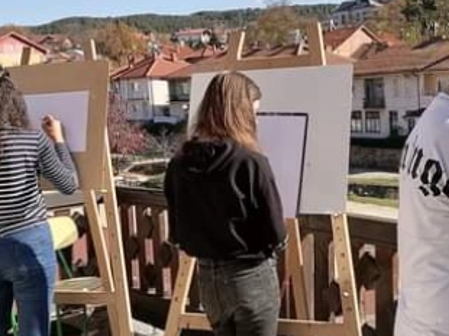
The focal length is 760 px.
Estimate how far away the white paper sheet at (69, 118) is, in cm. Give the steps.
Edges: (24, 97), (89, 97)
True size ≈ 28.6 cm
Size in pixels = 89 - 24 = 65 px
Depth = focal length · true size / size in pixels = 760 · 28.6 / 65 = 334.4 cm
